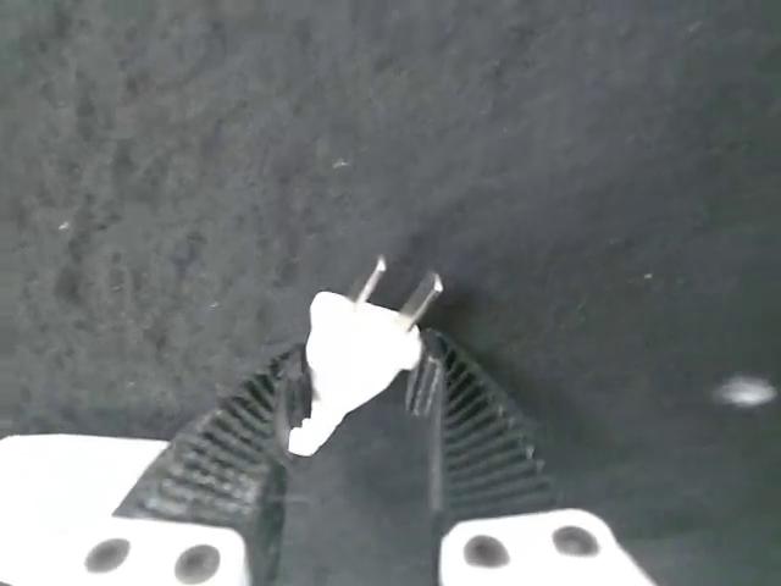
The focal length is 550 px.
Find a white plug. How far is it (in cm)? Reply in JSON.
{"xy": [356, 340], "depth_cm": 11.5}
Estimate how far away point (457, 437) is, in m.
0.094
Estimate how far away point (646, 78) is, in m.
0.111
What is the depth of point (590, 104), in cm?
11.3
